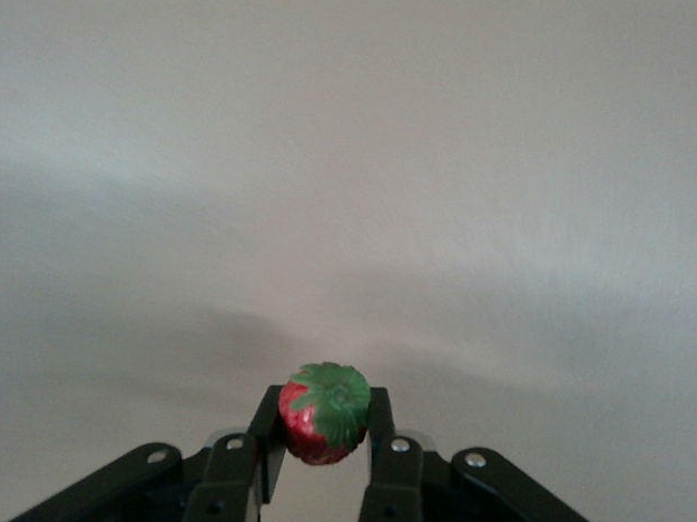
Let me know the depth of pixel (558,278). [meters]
Pixel (558,278) sits about 0.231 meters away.

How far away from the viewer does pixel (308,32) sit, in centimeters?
The camera is 21.7 centimeters from pixel (308,32).

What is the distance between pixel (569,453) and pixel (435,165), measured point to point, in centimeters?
Approximately 17.7 centimeters.

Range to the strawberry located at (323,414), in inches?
Estimated at 5.0 inches.

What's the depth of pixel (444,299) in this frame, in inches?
9.0 inches.

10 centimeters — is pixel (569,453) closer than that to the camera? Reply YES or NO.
NO.

